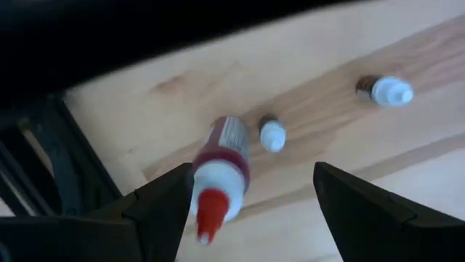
Centering the tool tip on the red-capped bottle seen at (220, 168) calls for a sideways translation of 17 millimeters to the left.
Measured along the approach axis, the fingertips are short of the red-capped bottle seen at (220, 168) by 11 millimeters.
